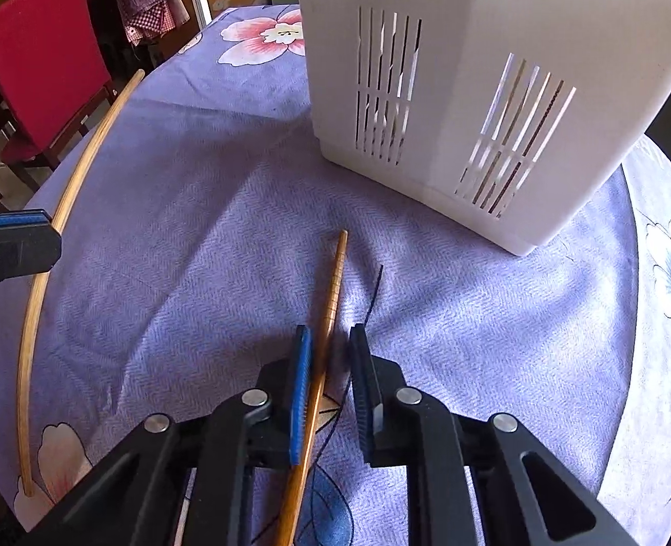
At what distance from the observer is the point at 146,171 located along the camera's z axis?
0.569 ft

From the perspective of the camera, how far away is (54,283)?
0.459 ft

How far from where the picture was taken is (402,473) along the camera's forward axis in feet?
0.346

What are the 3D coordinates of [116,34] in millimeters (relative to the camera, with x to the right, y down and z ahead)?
(-1467, -1593, 1267)

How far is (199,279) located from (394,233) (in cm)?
9.7

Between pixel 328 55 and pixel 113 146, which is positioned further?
pixel 113 146

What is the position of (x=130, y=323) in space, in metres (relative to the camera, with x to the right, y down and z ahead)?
(-0.101, 0.026, 0.131)

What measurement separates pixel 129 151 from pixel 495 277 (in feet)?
0.821

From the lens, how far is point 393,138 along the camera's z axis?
129mm

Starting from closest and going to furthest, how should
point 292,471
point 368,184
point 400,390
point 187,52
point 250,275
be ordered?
point 400,390
point 292,471
point 250,275
point 368,184
point 187,52

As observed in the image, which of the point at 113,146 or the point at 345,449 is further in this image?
the point at 113,146

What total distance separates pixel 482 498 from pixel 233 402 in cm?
6.9

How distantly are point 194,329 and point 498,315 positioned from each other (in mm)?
139

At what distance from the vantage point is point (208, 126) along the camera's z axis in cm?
19.0

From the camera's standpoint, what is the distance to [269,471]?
106mm

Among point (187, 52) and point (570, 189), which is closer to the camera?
point (570, 189)

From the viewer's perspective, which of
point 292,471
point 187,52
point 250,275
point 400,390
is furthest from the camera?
point 187,52

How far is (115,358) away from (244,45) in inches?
11.73

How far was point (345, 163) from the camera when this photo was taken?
0.164 m

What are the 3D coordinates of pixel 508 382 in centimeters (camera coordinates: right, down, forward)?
(7.7, 4.9, 11.9)

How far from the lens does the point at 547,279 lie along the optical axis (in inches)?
5.45

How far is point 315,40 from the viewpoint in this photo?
0.336ft

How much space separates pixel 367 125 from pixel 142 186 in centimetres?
14.3
